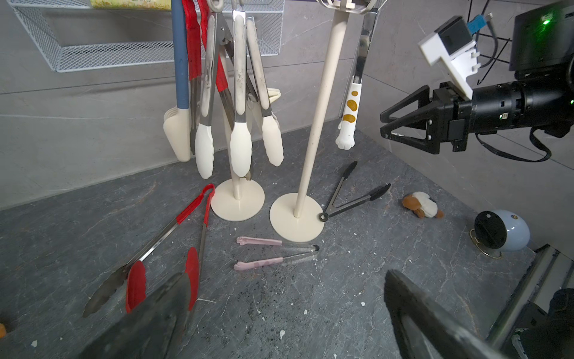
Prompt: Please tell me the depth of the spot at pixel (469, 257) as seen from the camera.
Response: 0.470 meters

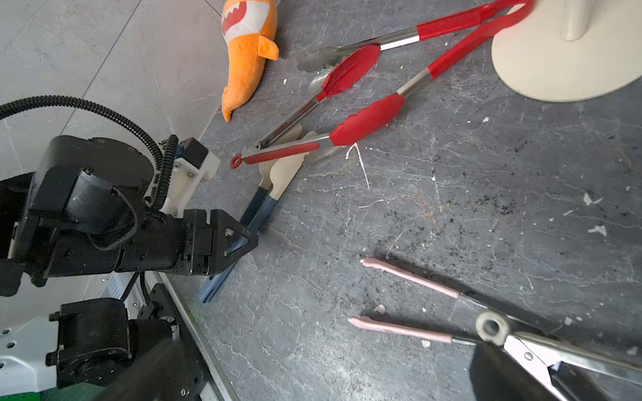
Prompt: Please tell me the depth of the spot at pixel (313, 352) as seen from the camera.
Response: 0.342 meters

